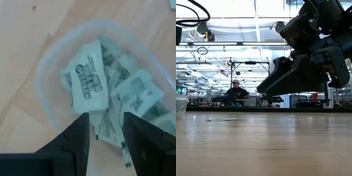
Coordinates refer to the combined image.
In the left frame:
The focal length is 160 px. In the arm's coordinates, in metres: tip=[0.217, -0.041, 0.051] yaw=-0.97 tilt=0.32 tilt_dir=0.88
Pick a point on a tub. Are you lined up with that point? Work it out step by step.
Tub: pixel (48, 73)
Spot straight below the gripper: (105, 110)
Offset right in the picture ≈ -0.066 m
Offset up in the picture ≈ 0.035 m
Picture right, in the arm's axes = (cos(yaw), sin(yaw)) = (cos(-0.97), sin(-0.97)) = (0.565, -0.825)
Picture up, in the arm's axes = (-sin(yaw), cos(yaw)) = (0.825, 0.565)
Move = offset right × picture right + offset up × picture up = -0.066 × (0.565, -0.825) + 0.035 × (0.825, 0.565) = (-0.008, 0.074) m
Target = tip + move = (0.217, -0.041) + (-0.008, 0.074) = (0.209, 0.033) m
Length of the move = √((-0.008)² + 0.074²) = 0.074 m
Lined up (within 0.02 m)? 0.074 ≥ 0.02, so no
